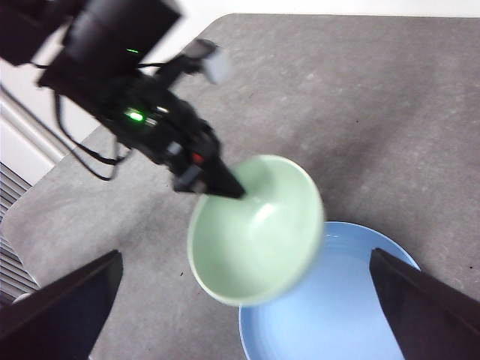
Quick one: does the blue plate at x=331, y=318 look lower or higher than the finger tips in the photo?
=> Lower.
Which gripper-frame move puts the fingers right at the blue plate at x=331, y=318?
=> 9.2 centimetres to the right, 20.2 centimetres down, 18.4 centimetres forward.
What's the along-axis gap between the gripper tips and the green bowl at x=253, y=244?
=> 20.2 centimetres.
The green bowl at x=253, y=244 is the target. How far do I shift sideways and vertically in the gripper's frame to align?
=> 0.8 centimetres to the right, 12.0 centimetres down.
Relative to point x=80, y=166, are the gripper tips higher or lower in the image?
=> Lower.
